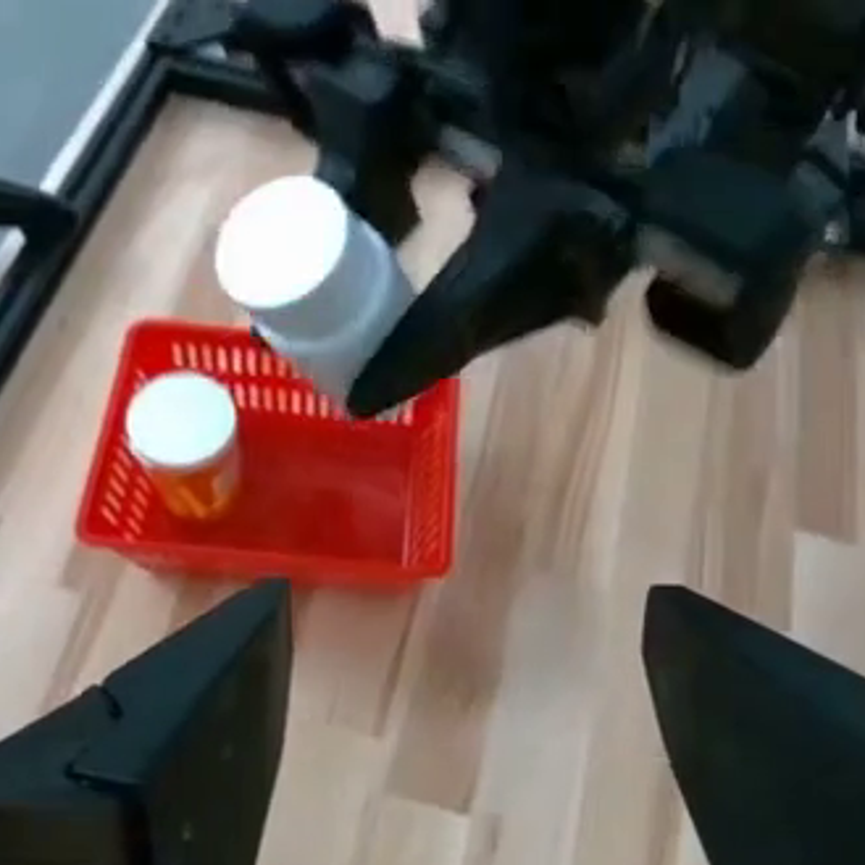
Query: Cutting a taut straight cable from the camera to each object, which object, the round white cap seen at x=182, y=416 or the white bottle seen at x=311, y=274, gets the longer cable?
Result: the round white cap
Query: In a top-to-bottom list of what's in the photo, would the round white cap seen at x=182, y=416 be placed after the white bottle seen at x=311, y=274?
Result: yes
Query: Relative to the round white cap seen at x=182, y=416, is steering to the left a move away from or toward it?
Result: toward
Query: Does moving the round white cap seen at x=182, y=416 to the image centre require increasing its x-coordinate?
Result: yes
Query: Adding atmospheric haze in post, where far objects fade toward gray, which of the white bottle seen at x=311, y=274 or the round white cap seen at x=182, y=416 would keep more of its original color?
Result: the white bottle
